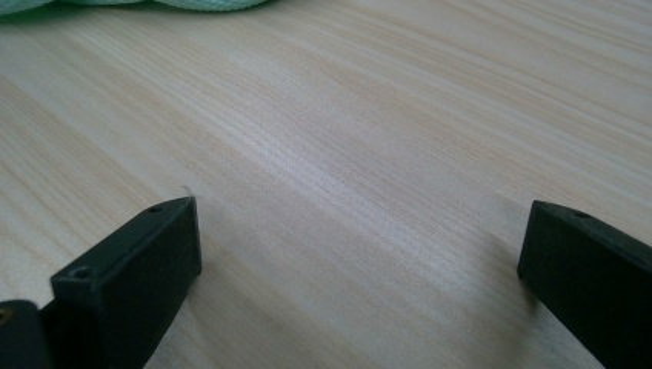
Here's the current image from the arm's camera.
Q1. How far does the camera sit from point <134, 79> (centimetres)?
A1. Roughly 13.1 cm.

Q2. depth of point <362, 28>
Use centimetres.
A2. Estimated at 14.5 cm.

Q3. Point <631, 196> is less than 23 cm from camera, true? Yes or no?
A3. Yes.

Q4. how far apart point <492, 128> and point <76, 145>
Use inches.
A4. Looks like 5.9 in.

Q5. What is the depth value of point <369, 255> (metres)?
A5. Its depth is about 0.099 m.

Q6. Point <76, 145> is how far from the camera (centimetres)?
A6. Close to 11.7 cm.

